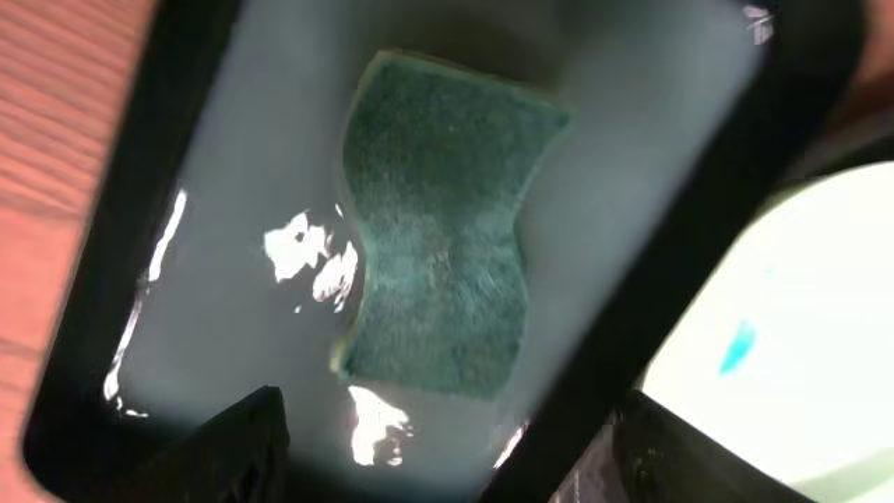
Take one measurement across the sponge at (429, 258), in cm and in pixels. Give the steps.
Real span ~ 11.4 cm
Endpoints: (403, 386), (468, 71)
Span in the image = sqrt((468 - 403)**2 + (386 - 71)**2) = 322 px
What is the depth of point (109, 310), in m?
0.171
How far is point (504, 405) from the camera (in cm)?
21.1
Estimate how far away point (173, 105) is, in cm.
15.5
